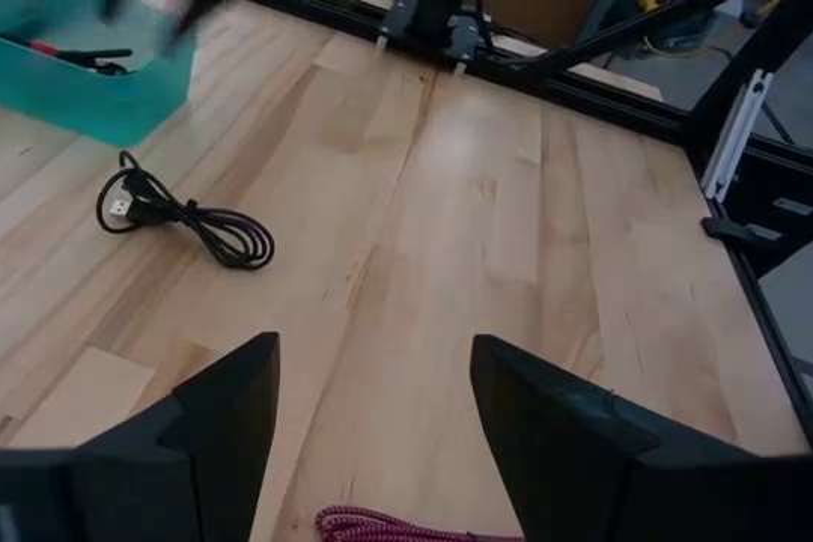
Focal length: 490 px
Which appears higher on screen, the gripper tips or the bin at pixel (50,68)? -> The bin at pixel (50,68).
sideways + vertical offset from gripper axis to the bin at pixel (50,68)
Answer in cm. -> Left: 22 cm, then up: 8 cm.
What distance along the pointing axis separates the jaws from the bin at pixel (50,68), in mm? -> 292 mm.
